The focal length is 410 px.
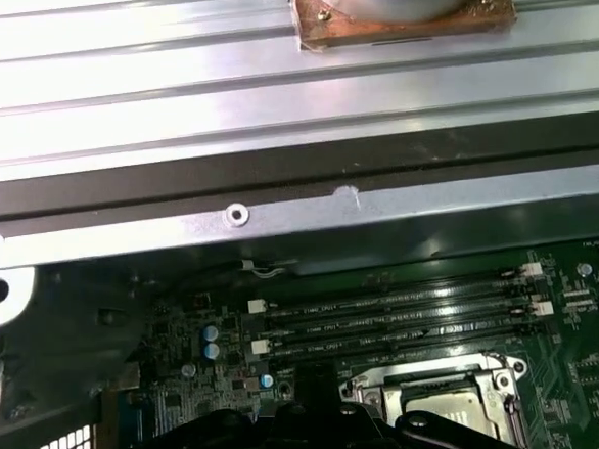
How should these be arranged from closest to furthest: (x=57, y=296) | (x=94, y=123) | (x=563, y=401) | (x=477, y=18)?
(x=57, y=296), (x=563, y=401), (x=94, y=123), (x=477, y=18)

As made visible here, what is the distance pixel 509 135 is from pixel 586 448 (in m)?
0.211

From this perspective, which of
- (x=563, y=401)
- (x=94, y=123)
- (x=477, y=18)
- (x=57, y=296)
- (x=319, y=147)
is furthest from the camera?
(x=477, y=18)

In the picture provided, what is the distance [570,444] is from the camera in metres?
0.213

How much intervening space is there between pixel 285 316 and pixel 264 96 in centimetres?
15.3

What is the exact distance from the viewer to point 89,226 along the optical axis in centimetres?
8.3

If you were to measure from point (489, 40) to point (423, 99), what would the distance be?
7.2 centimetres

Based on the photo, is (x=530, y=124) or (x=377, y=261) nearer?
(x=530, y=124)

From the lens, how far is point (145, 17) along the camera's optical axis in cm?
29.8

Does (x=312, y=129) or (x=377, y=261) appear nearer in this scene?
(x=377, y=261)

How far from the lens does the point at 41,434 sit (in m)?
0.139

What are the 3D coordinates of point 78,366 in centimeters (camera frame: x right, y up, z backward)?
(-7.3, -4.7, -13.1)

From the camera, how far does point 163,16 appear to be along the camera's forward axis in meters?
0.299

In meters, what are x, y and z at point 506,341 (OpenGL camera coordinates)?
(0.114, -0.065, -0.225)

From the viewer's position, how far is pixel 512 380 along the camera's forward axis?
8.49 inches

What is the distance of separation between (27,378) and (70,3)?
30.2 centimetres

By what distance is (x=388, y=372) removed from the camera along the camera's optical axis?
218 mm

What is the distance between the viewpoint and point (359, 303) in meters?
0.228

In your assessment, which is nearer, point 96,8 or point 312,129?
point 312,129

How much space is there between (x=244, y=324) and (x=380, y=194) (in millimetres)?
144

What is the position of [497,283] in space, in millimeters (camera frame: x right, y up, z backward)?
(112, -34, -230)

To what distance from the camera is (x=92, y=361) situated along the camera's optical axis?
14.0 cm

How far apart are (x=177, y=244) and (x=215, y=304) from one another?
152mm
